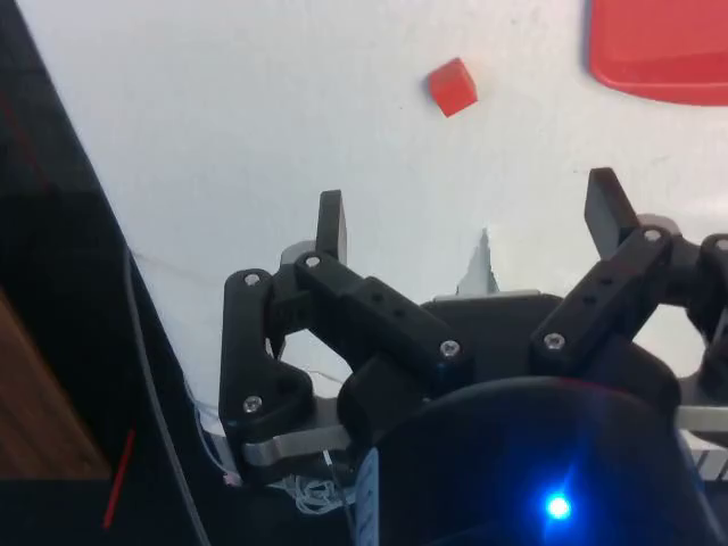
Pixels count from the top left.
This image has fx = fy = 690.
(1) Tell me the distance between the camera and pixel [410, 51]. I need it in cm. Reply in plain English.
Solution: Measured from the camera, pixel [410, 51] is 56.3 cm away.
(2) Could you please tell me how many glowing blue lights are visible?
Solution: There is one glowing blue light.
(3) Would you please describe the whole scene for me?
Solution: A black robotic gripper with its two fingers spread open is positioned over a white surface. A small red cube lies ahead of it, and part of a larger red object with a rounded corner is visible at the top right. To the left, past the edge of the white surface, there is a dark area with some cables and a brown, wood-like surface.
(4) What depth does the camera see the small red block located at [452, 87] at (cm)? Reply in plain English.
Solution: The depth of the small red block located at [452, 87] is 55.6 cm.
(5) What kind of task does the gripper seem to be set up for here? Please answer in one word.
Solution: Grasping
